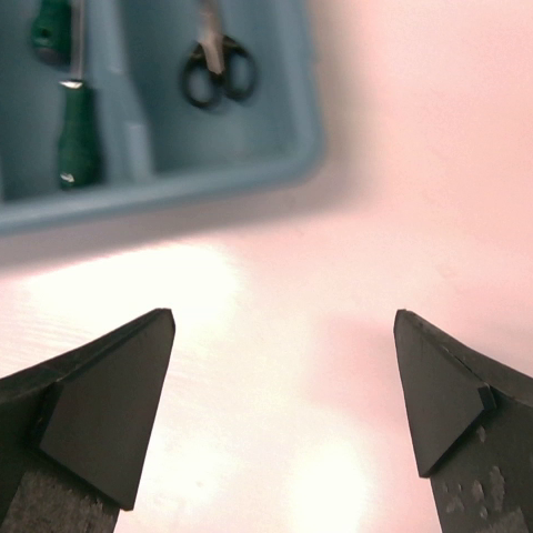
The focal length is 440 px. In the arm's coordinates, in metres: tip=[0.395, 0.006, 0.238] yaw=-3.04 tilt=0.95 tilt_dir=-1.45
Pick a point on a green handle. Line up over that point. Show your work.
Green handle: at (80, 147)
Spot straight below the gripper: (299, 308)
Error right in the picture ≈ -0.177 m
Error up in the picture ≈ 0.129 m
Picture right, in the arm's axes = (cos(yaw), sin(yaw)) = (cos(-3.04), sin(-3.04)) = (-0.995, -0.101)
Picture up, in the arm's axes = (-sin(yaw), cos(yaw)) = (0.101, -0.995)
Move = error right · picture right + error up · picture up = -0.177 · (-0.995, -0.101) + 0.129 · (0.101, -0.995) = (0.189, -0.110) m
Goal = tip + move = (0.395, 0.006) + (0.189, -0.110) = (0.584, -0.104) m
Distance to move = √(0.189² + (-0.110)²) = 0.219 m
Lined up to begin with (within 0.02 m)? 0.219 ≥ 0.02, so no
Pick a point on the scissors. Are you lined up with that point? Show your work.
Scissors: at (215, 52)
Spot straight below the gripper: (299, 308)
Error right in the picture ≈ -0.069 m
Error up in the picture ≈ 0.208 m
Picture right, in the arm's axes = (cos(yaw), sin(yaw)) = (cos(-3.04), sin(-3.04)) = (-0.995, -0.101)
Picture up, in the arm's axes = (-sin(yaw), cos(yaw)) = (0.101, -0.995)
Move = error right · picture right + error up · picture up = -0.069 · (-0.995, -0.101) + 0.208 · (0.101, -0.995) = (0.090, -0.200) m
Goal = tip + move = (0.395, 0.006) + (0.090, -0.200) = (0.485, -0.194) m
Distance to move = √(0.090² + (-0.200)²) = 0.219 m
Lined up (within 0.02 m)? 0.219 ≥ 0.02, so no
